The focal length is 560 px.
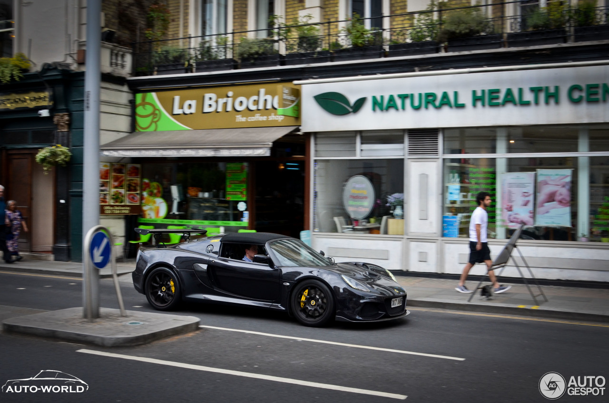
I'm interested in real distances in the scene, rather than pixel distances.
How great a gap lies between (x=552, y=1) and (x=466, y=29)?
1957 millimetres

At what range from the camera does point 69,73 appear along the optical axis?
15414 millimetres

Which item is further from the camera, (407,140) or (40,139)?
(40,139)

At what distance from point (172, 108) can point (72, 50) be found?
10.2 feet

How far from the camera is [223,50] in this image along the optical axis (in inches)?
618

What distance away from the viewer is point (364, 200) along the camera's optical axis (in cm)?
1409

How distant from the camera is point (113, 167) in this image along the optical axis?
16.1m

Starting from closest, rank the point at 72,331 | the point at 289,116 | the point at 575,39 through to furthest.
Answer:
the point at 72,331, the point at 575,39, the point at 289,116

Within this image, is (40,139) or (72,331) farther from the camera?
(40,139)

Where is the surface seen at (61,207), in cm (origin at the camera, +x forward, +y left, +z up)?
(1574, 682, -18)

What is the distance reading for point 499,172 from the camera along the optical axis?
1276 cm

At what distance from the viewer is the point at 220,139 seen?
47.6 feet

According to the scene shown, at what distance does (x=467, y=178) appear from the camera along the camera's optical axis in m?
13.1

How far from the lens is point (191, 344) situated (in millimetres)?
6715

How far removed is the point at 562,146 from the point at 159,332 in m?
9.44

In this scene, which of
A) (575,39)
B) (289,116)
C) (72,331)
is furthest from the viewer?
(289,116)

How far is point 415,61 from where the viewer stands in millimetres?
13164

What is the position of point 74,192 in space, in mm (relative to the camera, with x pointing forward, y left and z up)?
(15508, 6352, 256)

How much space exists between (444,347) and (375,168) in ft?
24.6

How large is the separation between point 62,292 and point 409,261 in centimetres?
761

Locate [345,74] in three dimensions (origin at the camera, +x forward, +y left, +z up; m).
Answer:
(13.95, -1.01, 3.16)

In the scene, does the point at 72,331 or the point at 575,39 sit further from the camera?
the point at 575,39

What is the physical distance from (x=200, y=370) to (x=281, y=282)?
8.43 ft
